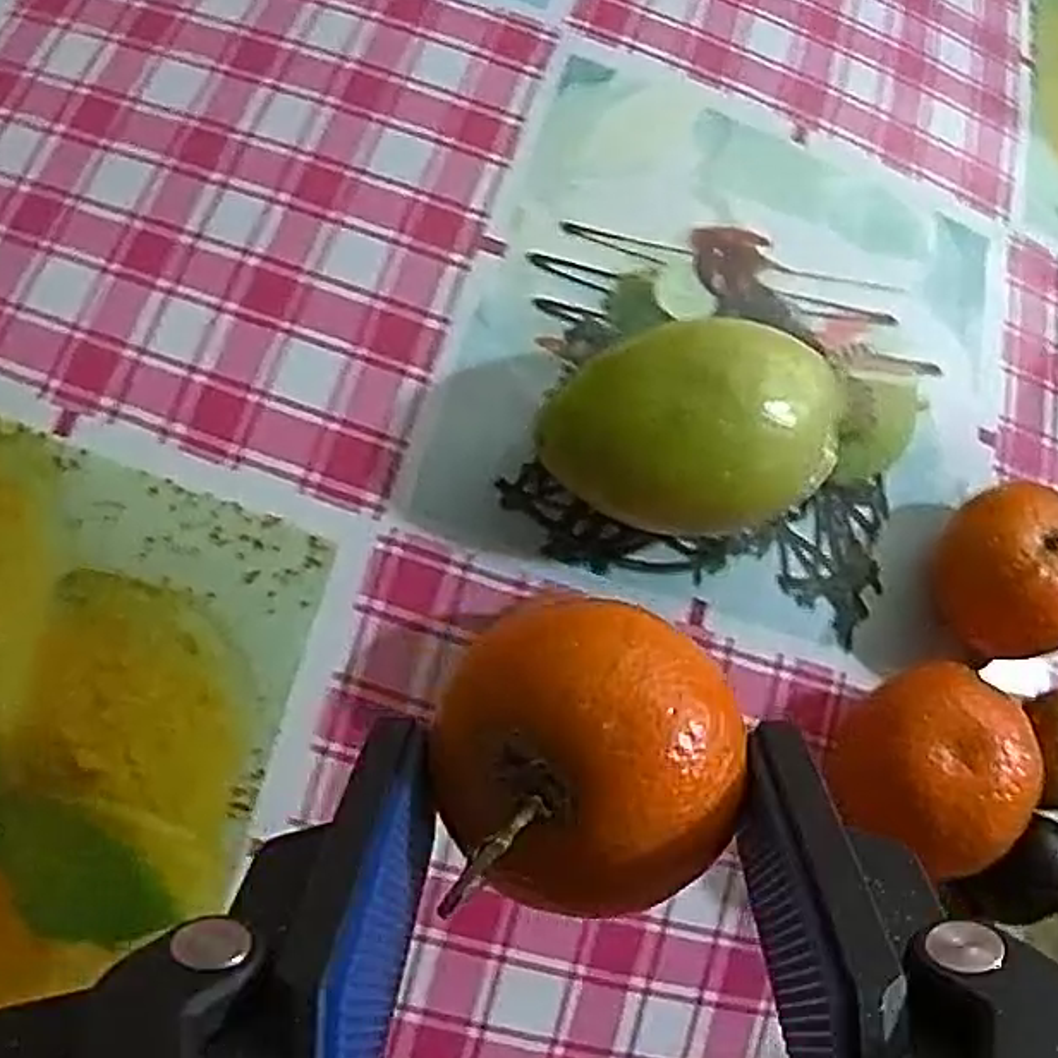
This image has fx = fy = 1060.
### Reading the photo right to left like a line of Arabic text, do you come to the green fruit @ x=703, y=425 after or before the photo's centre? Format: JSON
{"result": "before"}

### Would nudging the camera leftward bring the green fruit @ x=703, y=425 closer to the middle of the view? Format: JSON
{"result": "no"}

